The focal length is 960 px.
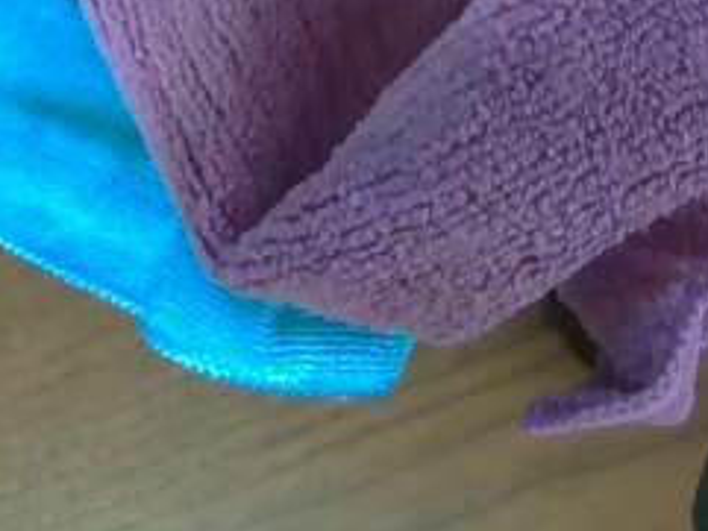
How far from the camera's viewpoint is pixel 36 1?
22.3 centimetres

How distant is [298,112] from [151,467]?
0.093 metres

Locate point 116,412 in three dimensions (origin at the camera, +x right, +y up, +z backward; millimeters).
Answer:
(-56, -34, -221)

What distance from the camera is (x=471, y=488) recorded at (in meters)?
0.220

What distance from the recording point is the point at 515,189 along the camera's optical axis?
15.3 cm

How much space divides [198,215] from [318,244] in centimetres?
2.6

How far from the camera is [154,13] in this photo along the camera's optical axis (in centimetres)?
19.0

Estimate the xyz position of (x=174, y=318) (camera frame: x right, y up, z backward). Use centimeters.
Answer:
(-3.8, -1.1, -19.7)

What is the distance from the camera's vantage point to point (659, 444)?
0.222 metres

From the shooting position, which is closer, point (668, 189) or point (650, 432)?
point (668, 189)

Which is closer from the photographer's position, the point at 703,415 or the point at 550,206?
the point at 550,206

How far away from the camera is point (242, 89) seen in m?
0.178

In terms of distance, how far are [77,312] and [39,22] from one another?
7.3 cm

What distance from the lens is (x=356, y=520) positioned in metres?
0.219

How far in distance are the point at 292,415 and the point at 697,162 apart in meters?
0.108

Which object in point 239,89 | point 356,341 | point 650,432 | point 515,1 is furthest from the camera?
point 650,432

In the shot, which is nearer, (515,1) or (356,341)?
(515,1)

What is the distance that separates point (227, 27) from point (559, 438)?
115 millimetres

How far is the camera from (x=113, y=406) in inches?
8.71

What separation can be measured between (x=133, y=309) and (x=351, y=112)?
75 millimetres

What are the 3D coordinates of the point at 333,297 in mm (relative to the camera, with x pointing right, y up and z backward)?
(-4, -5, -169)

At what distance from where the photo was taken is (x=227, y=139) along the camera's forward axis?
176 millimetres

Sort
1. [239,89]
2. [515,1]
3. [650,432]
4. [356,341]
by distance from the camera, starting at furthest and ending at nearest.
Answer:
[650,432] → [356,341] → [239,89] → [515,1]
